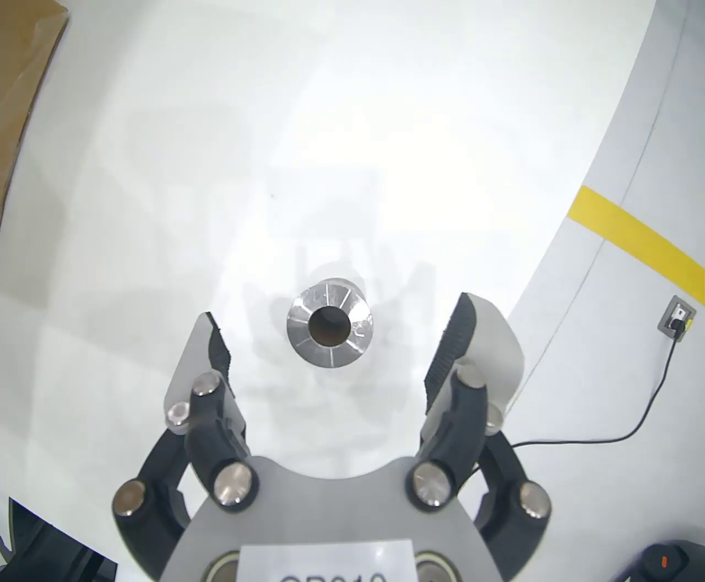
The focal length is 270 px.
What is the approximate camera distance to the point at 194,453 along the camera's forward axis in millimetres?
66

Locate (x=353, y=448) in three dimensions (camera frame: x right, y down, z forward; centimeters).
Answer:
(0.5, 10.5, 18.1)

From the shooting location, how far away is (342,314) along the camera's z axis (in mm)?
117

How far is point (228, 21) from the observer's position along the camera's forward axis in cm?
14.1

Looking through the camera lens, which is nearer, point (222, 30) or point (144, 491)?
point (144, 491)

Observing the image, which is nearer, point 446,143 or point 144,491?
point 144,491

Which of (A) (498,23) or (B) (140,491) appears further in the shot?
(A) (498,23)

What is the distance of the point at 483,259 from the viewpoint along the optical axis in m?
0.157

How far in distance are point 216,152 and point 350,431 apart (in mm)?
195

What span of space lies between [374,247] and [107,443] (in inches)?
9.41

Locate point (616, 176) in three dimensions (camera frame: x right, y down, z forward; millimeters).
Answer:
(773, -339, 692)

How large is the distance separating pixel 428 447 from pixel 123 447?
0.233 metres

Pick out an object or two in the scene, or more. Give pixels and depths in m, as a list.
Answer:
- small silver socket (329, 330): 0.118 m

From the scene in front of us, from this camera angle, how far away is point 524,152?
14.5 centimetres

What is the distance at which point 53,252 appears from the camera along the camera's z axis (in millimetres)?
170

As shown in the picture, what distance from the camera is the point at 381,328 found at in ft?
0.547

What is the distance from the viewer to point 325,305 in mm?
117

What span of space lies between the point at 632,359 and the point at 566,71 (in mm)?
1012
